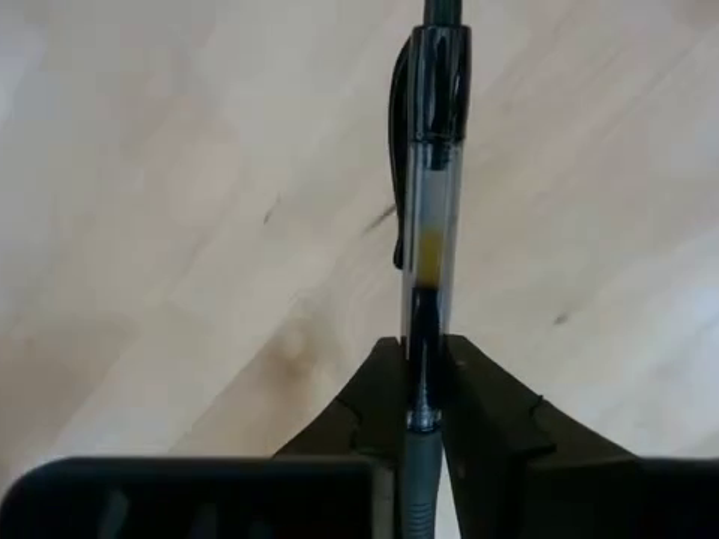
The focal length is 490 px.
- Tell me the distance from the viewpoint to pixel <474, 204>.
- about 198 millimeters
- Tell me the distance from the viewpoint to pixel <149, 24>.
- about 183 millimeters
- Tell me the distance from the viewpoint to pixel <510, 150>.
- about 192 millimeters
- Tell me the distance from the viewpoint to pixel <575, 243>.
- about 202 millimeters
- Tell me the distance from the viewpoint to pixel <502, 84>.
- about 185 millimeters
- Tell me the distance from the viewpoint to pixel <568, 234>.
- about 201 millimeters
